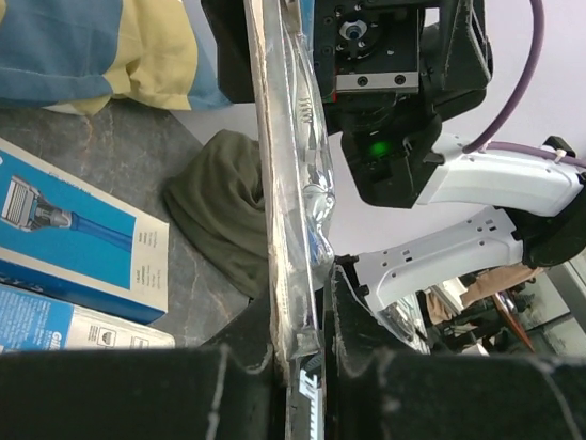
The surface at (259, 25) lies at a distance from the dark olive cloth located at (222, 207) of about 44 cm.
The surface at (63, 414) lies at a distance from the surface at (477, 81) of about 21 cm.
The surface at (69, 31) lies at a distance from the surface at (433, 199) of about 36 cm.
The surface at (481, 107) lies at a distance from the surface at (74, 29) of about 59 cm.
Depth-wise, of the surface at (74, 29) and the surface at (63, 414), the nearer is the surface at (63, 414).
